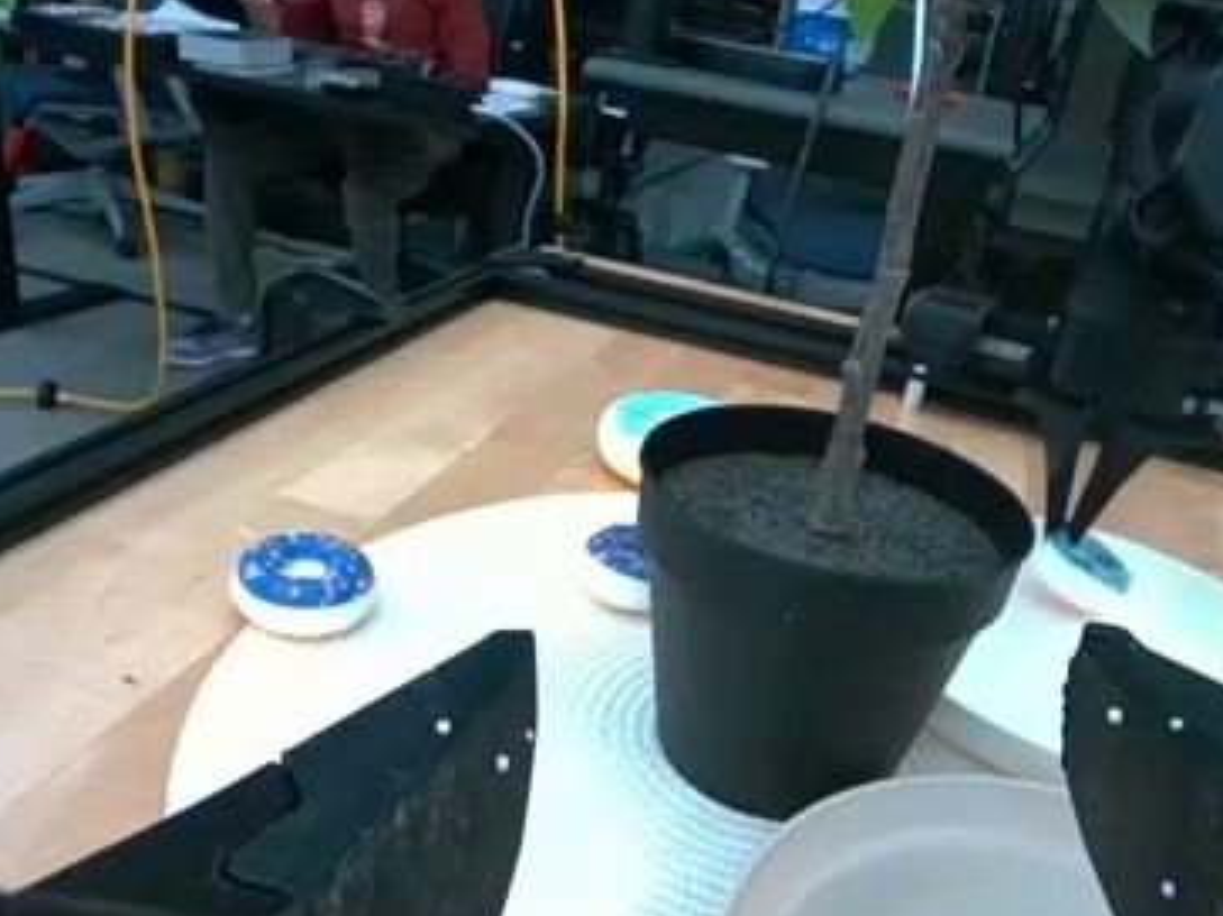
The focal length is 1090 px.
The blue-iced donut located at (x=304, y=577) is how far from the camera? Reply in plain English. Roughly 39 centimeters.
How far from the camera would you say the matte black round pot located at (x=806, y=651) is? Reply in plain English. I'd say 30 centimeters.
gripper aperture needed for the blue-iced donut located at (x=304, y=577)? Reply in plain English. About 5 centimeters, judging by the image.
